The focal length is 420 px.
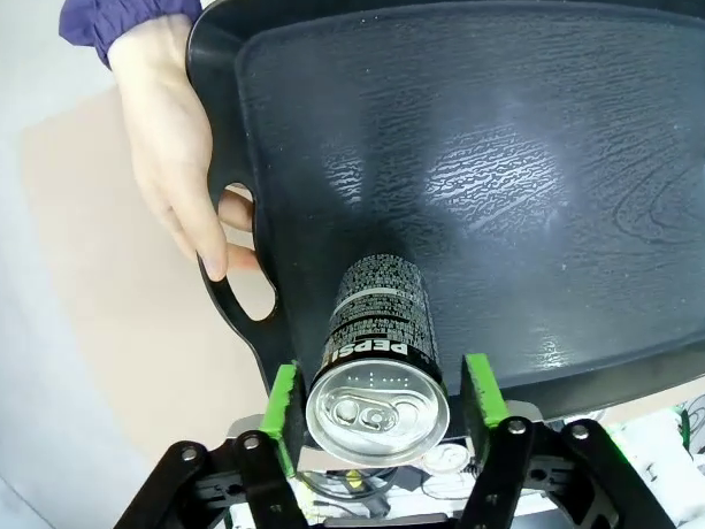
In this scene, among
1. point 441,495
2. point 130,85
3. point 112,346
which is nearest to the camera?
point 130,85

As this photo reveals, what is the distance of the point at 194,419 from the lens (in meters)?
0.58

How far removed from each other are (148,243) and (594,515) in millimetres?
508

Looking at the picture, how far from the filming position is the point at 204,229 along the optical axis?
215 millimetres

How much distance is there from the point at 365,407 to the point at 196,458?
0.203ft

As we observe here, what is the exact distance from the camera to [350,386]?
0.14m

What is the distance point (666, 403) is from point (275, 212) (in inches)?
26.29

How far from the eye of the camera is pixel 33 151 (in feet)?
1.43

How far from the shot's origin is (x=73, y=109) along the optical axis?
414 mm

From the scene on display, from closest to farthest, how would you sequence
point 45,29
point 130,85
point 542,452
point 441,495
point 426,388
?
point 542,452 → point 426,388 → point 130,85 → point 45,29 → point 441,495

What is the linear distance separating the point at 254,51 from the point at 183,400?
19.98 inches

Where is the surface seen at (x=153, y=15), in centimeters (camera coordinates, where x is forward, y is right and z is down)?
(18.6, -11.2, -14.0)

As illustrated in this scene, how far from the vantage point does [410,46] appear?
237 mm

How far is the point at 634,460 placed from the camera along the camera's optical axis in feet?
2.06

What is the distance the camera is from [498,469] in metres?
0.09

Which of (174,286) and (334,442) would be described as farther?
(174,286)

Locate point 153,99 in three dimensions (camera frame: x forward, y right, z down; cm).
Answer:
(19.5, -10.7, -8.9)

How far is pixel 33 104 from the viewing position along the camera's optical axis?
1.359ft

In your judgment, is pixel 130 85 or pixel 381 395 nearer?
pixel 381 395

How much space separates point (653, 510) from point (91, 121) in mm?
575

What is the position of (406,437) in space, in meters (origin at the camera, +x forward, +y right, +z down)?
(0.144, 0.020, 0.064)

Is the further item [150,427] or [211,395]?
[150,427]

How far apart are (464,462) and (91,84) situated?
0.62 metres
